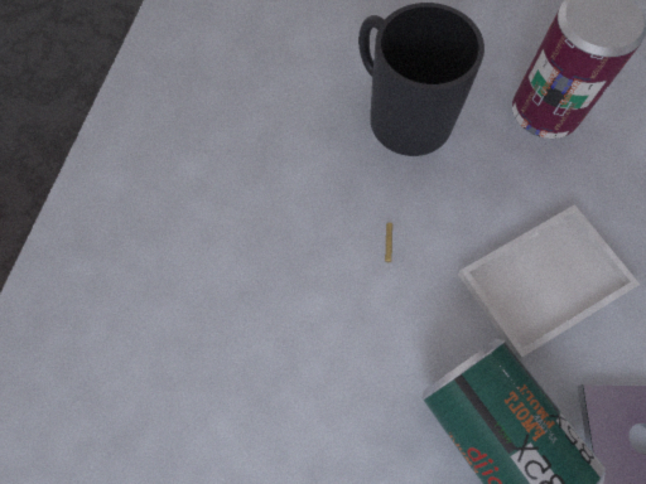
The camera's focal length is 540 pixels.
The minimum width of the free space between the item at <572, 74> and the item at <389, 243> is 16.0 cm.
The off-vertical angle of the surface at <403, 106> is 1°.
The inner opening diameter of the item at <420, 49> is 7.6 cm.
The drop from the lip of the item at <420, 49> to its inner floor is 9.9 cm.
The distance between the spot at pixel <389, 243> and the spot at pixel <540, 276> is 13.1 cm.
